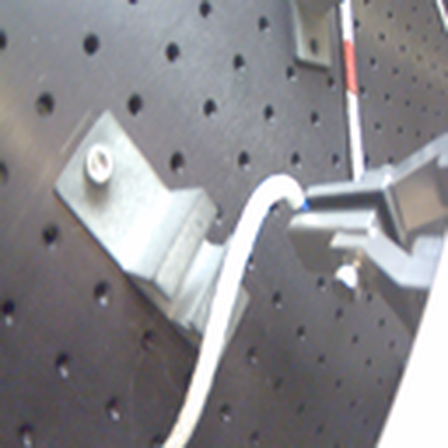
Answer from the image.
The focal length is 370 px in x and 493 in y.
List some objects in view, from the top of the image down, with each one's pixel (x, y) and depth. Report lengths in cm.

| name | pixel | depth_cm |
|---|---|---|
| silver metal bracket | [313, 40] | 19.3 |
| silver metal bracket | [152, 232] | 13.0 |

